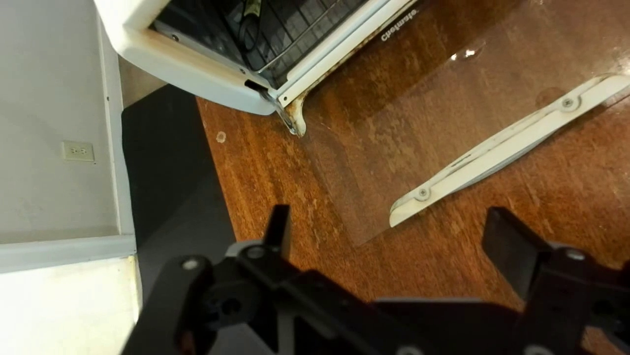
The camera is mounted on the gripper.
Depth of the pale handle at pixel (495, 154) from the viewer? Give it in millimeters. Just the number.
273
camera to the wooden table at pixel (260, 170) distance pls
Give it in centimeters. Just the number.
42.0
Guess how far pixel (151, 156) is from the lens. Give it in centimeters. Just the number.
164.4
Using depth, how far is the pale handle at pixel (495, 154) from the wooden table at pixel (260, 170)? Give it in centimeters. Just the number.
24.9
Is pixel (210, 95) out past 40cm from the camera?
Nope.
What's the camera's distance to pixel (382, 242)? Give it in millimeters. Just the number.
348
